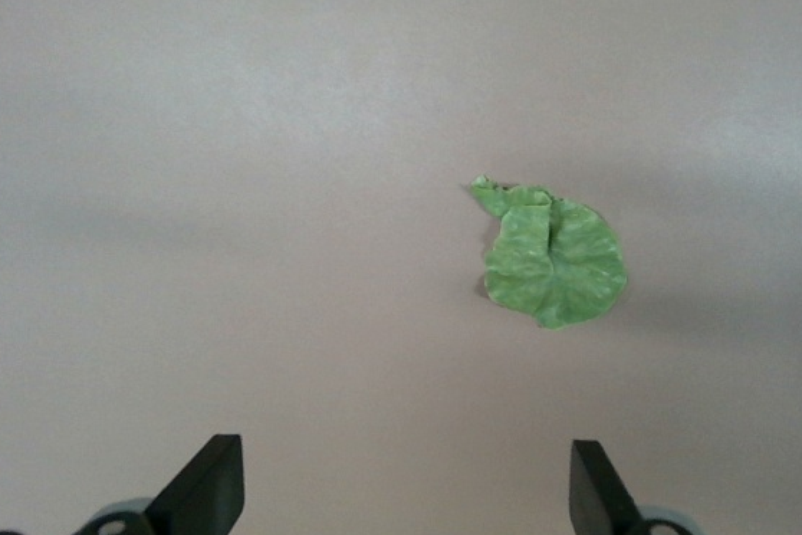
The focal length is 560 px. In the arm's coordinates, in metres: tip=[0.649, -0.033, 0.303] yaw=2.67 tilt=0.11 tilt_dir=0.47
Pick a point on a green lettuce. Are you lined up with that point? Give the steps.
Green lettuce: pixel (555, 261)
Spot straight below the gripper: (454, 265)
Offset right in the picture ~ 0.083 m
Offset up in the picture ~ 0.005 m
Picture right, in the arm's axes = (cos(yaw), sin(yaw)) = (cos(2.67), sin(2.67)) = (-0.891, 0.454)
Picture up, in the arm's axes = (-sin(yaw), cos(yaw)) = (-0.454, -0.891)
Move = offset right * picture right + offset up * picture up = 0.083 * (-0.891, 0.454) + 0.005 * (-0.454, -0.891) = (-0.076, 0.033) m
Goal = tip + move = (0.649, -0.033) + (-0.076, 0.033) = (0.573, 0.000) m
Length of the move = sqrt((-0.076)**2 + 0.033**2) = 0.083 m
Lined up (within 0.02 m)? 0.083 >= 0.02, so no
